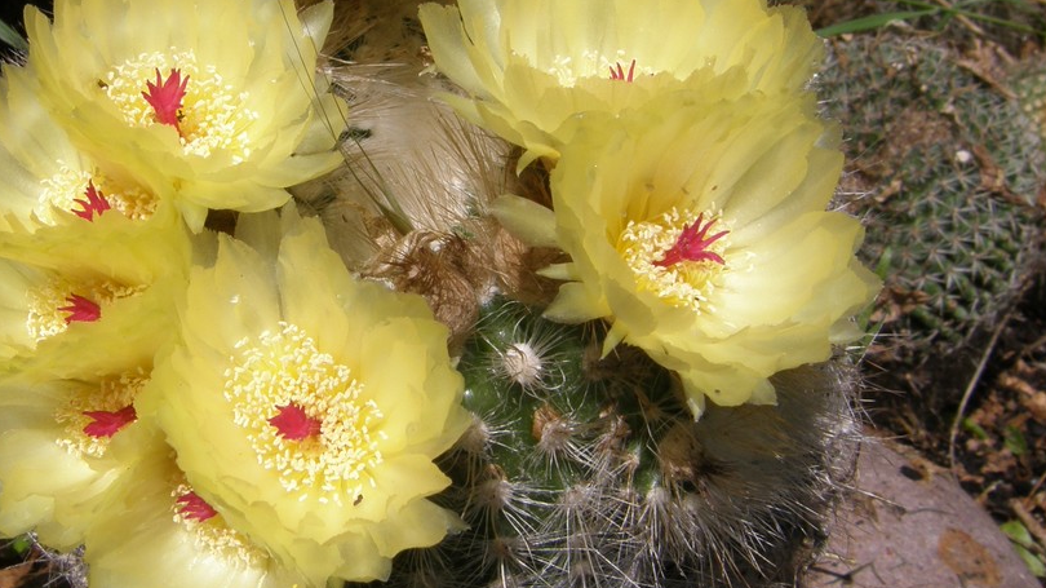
- How far off is the yellow cactus flower at column 610, row 31 from whoever took this picture?
A) 13 centimeters B) 29 centimeters C) 19 centimeters
- C
- Checking: how far is the yellow stamen cluster at column 318, row 401 from my camera right now?
A) 18 centimeters B) 10 centimeters
- A
- Camera-to-spiny cactus ball at column 579, row 558 range?
A) 21 centimeters B) 7 centimeters C) 12 centimeters D) 4 centimeters
- A
